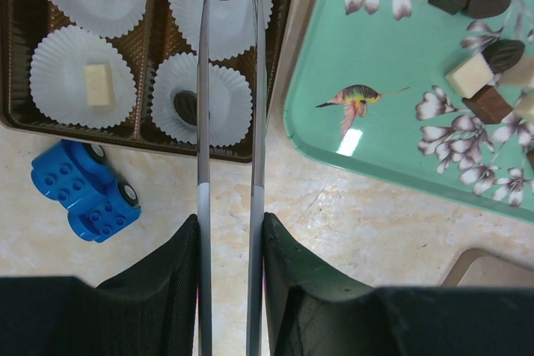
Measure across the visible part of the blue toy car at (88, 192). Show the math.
Real span ≈ 9.3 cm
Edges: (52, 146), (118, 231)
Span in pixels = √((118 − 52)² + (231 − 146)²) = 108 px
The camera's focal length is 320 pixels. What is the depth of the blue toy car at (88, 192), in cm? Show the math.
Distance from the camera = focal length × real span ÷ span in pixels = 320 × 9.3 ÷ 108 = 27.6 cm
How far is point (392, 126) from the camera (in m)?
0.301
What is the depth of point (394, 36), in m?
0.279
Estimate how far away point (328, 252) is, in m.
0.337
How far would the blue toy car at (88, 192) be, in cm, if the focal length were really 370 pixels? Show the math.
Distance from the camera = focal length × real span ÷ span in pixels = 370 × 9.3 ÷ 108 = 31.9 cm
